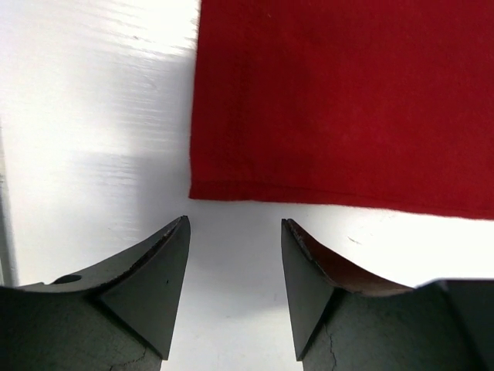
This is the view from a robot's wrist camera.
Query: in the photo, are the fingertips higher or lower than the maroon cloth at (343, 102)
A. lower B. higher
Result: A
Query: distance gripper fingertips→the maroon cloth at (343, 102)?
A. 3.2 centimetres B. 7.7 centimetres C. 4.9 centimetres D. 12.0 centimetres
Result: B
